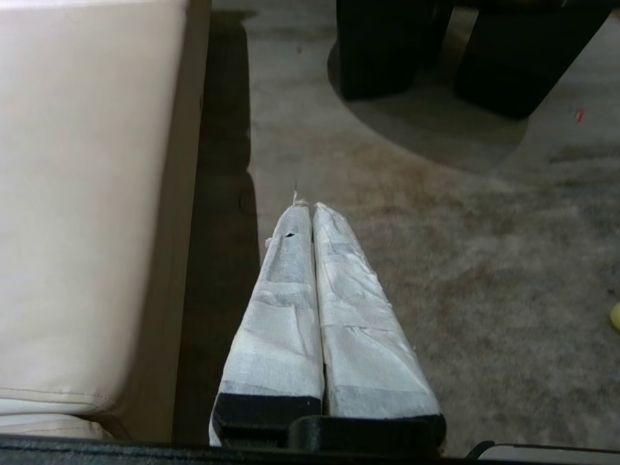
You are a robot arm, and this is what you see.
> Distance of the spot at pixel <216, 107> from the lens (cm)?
128.9 cm
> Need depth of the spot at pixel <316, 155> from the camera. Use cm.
116.3 cm
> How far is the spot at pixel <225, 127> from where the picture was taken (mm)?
1222 mm
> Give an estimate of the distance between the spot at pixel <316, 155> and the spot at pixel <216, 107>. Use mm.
379 mm
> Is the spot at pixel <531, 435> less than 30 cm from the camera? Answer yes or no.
no
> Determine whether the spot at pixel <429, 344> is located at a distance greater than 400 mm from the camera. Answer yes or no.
yes
